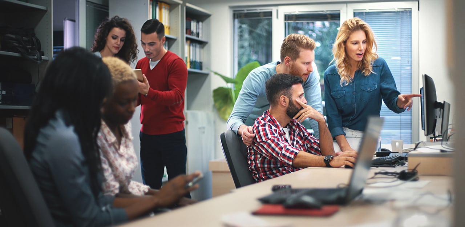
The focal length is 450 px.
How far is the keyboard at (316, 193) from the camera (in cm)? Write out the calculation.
Opposite edges: (259, 198), (346, 196)
Actual size: about 24.6 cm
Size in pixels = sqrt((346 - 259)^2 + (198 - 196)^2) = 87 px
Distance = focal length * actual size / size in pixels = 450 * 24.6 / 87 = 127.2 cm
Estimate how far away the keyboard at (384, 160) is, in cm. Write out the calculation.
Opposite edges: (372, 161), (401, 159)
Actual size: about 14.3 cm
Size in pixels = sqrt((401 - 372)^2 + (161 - 159)^2) = 29 px
Distance = focal length * actual size / size in pixels = 450 * 14.3 / 29 = 221.9 cm
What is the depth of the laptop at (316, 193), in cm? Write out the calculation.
Opposite edges: (264, 203), (382, 117)
Actual size: about 40.2 cm
Size in pixels = sqrt((382 - 264)^2 + (203 - 117)^2) = 146 px
Distance = focal length * actual size / size in pixels = 450 * 40.2 / 146 = 123.9 cm
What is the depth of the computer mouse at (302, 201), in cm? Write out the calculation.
Opposite edges: (283, 203), (322, 204)
Actual size: about 9.8 cm
Size in pixels = sqrt((322 - 283)^2 + (204 - 203)^2) = 39 px
Distance = focal length * actual size / size in pixels = 450 * 9.8 / 39 = 113.1 cm
